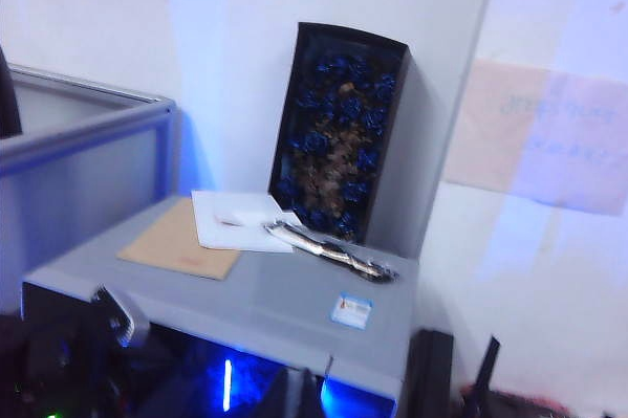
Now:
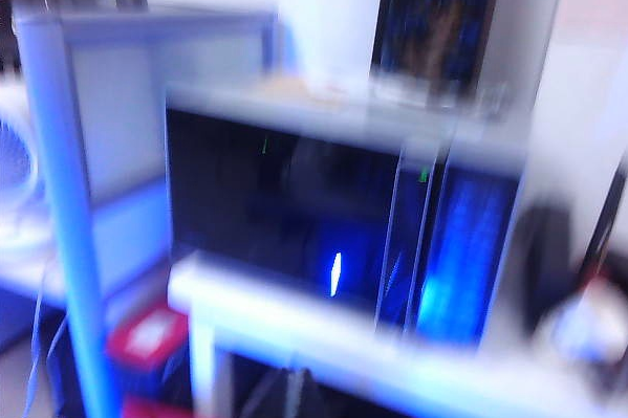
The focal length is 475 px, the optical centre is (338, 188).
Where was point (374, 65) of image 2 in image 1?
[275, 174]
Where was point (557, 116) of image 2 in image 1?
[445, 248]
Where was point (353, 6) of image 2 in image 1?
[257, 104]
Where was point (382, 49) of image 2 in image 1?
[282, 161]
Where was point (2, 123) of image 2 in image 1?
out of view
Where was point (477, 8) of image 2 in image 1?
[376, 132]
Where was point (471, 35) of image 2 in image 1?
[369, 156]
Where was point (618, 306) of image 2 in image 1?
out of view
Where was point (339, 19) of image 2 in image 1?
[242, 114]
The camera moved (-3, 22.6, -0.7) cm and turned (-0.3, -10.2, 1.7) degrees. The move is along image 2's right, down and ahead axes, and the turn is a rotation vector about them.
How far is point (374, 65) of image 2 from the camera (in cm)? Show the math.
In image 1: (275, 174)
Lens distortion: small
Corrected for the turn = (275, 174) rotated by (0.3, 10.2, -1.7) degrees = (360, 172)
Parallax in y = 172 − 65 = 107 px
Pixels from centre = 172 − 188 = -16 px
Depth = (focal length × move down − pixels from centre × move ahead) / parallax = (475 × 22.6 − (-16) × (-0.7)) / 107 = (10735 − 11.2) / 107 = 10723.8 / 107 = 100.2 cm
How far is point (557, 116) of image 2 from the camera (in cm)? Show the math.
In image 1: (445, 248)
Lens distortion: small
Corrected for the turn = (445, 248) rotated by (0.3, 10.2, -1.7) degrees = (540, 244)
Parallax in y = 244 − 116 = 128 px
Pixels from centre = 244 − 188 = 56 px
Depth = (focal length × move down − pixels from centre × move ahead) / parallax = (475 × 22.6 − 56 × (-0.7)) / 128 = (10735 − (-39.2)) / 128 = 10774.2 / 128 = 84.2 cm
